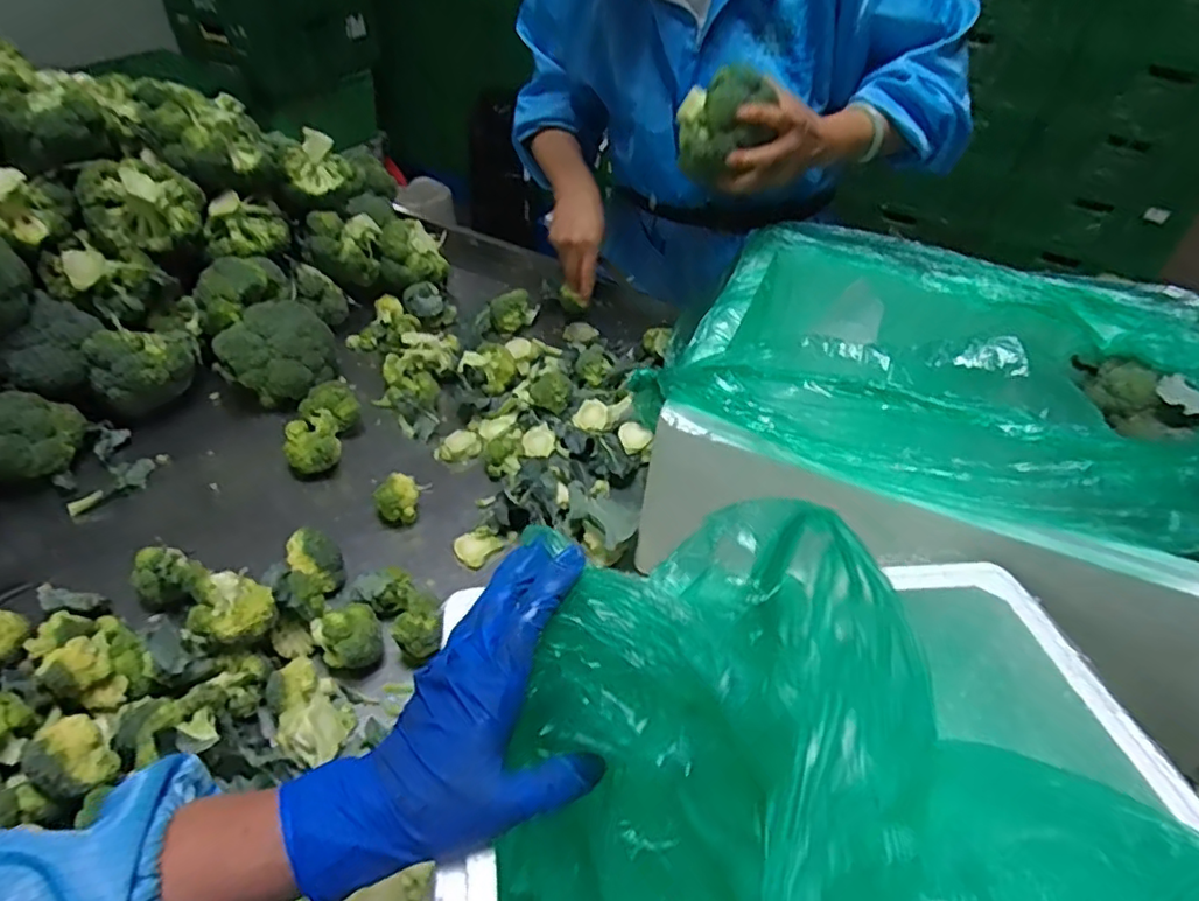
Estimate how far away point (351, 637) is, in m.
0.623
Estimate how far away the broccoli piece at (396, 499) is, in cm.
80.2
